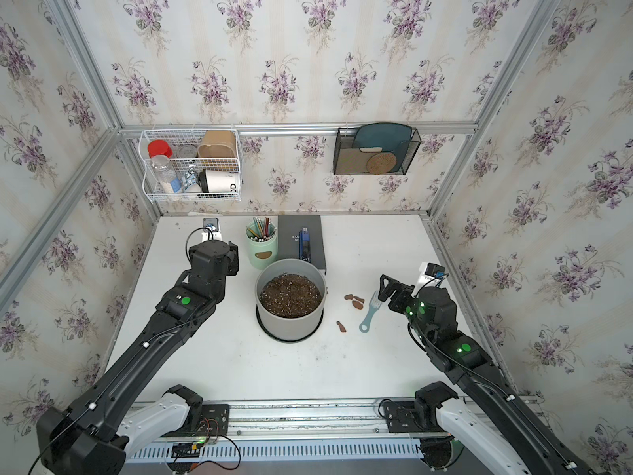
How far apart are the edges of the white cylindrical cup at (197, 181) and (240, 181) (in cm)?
13.7
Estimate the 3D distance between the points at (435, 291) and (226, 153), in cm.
71.6
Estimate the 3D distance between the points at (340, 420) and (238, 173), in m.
0.78
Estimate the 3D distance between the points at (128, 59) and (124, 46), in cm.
3.3
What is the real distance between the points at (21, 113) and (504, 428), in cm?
112.5
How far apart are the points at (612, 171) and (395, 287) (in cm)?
52.5
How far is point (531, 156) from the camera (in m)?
0.82
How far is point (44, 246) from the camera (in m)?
0.64
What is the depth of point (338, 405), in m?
0.78
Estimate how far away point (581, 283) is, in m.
0.69
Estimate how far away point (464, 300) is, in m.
1.00
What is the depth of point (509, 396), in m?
0.48
